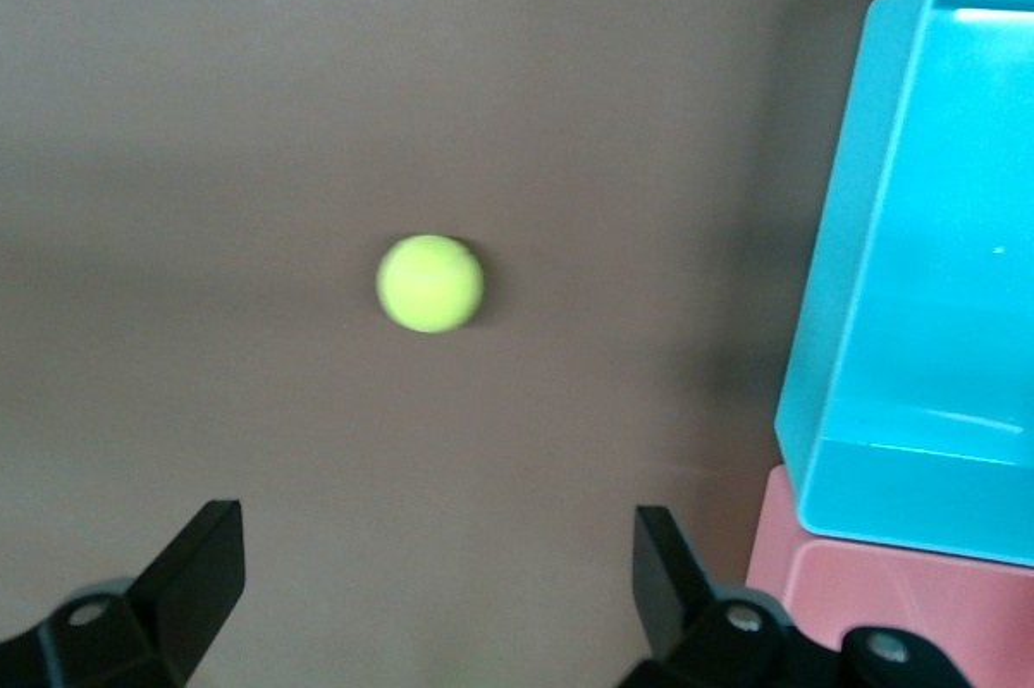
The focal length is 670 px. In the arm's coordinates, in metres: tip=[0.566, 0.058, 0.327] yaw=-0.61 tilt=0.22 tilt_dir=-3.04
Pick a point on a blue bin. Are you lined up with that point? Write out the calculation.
Blue bin: pixel (905, 408)
Spot straight below the gripper: (545, 244)
Error right in the picture ≈ 0.259 m
Error up in the picture ≈ -0.112 m
Picture right, in the arm's axes = (cos(yaw), sin(yaw)) = (cos(-0.61), sin(-0.61)) = (0.820, -0.573)
Picture up, in the arm's axes = (-sin(yaw), cos(yaw)) = (0.573, 0.820)
Move = error right × picture right + error up × picture up = 0.259 × (0.820, -0.573) + (-0.112) × (0.573, 0.820) = (0.148, -0.240) m
New position = tip + move = (0.566, 0.058) + (0.148, -0.240) = (0.714, -0.182) m
Distance to move = √(0.148² + (-0.240)²) = 0.282 m
Lined up (within 0.02 m)? 0.282 ≥ 0.02, so no
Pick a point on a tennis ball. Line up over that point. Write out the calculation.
Tennis ball: pixel (427, 276)
Spot straight below the gripper: (545, 244)
Error right in the picture ≈ -0.073 m
Error up in the picture ≈ -0.012 m
Picture right, in the arm's axes = (cos(yaw), sin(yaw)) = (cos(-0.61), sin(-0.61)) = (0.820, -0.573)
Picture up, in the arm's axes = (-sin(yaw), cos(yaw)) = (0.573, 0.820)
Move = error right × picture right + error up × picture up = -0.073 × (0.820, -0.573) + (-0.012) × (0.573, 0.820) = (-0.067, 0.032) m
New position = tip + move = (0.566, 0.058) + (-0.067, 0.032) = (0.499, 0.090) m
Distance to move = √((-0.067)² + 0.032²) = 0.074 m
Lined up before the move (within 0.02 m)? 0.074 ≥ 0.02, so no
